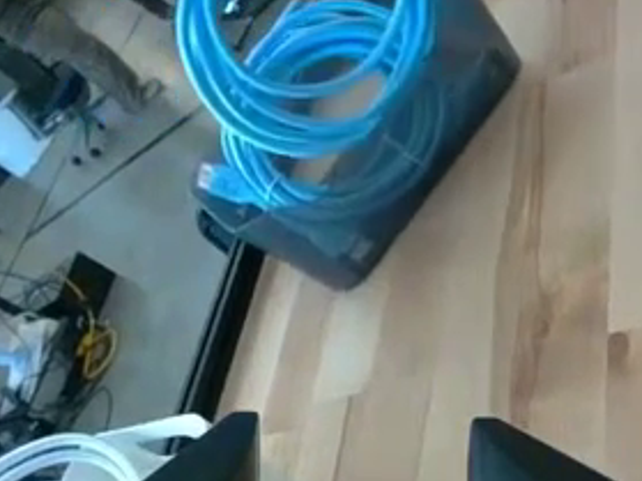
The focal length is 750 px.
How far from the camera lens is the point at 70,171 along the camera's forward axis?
5182 millimetres

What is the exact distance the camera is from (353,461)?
36.6 cm

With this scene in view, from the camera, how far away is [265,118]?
37.8 cm

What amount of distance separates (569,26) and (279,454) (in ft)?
0.97

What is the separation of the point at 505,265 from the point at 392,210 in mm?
97

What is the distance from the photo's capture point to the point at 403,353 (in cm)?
38.5

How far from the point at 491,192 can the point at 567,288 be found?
0.10 meters

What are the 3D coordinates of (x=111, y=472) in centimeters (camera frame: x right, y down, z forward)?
(-11.5, 12.8, 39.6)

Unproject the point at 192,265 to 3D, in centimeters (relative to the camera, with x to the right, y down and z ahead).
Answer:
(-56.6, 11.5, 326.4)

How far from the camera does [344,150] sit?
1.359 feet

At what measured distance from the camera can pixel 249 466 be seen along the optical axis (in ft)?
0.29

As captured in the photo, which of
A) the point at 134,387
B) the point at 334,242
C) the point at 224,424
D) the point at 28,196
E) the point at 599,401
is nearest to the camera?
the point at 224,424

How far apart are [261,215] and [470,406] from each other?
0.17 metres

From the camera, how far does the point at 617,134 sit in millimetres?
363

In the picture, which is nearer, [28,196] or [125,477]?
[125,477]

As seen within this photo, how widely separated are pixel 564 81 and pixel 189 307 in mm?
2746

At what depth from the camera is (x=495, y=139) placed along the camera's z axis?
1.427 feet

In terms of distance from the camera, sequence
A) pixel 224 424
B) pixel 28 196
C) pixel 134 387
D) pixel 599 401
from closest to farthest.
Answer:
pixel 224 424 → pixel 599 401 → pixel 134 387 → pixel 28 196

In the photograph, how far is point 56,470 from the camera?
1.354 feet

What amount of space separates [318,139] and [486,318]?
0.12 metres

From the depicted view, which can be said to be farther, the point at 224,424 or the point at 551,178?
the point at 551,178

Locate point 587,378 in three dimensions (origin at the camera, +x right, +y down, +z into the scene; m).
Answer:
(0.106, 0.055, 0.295)

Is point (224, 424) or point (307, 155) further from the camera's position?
point (307, 155)
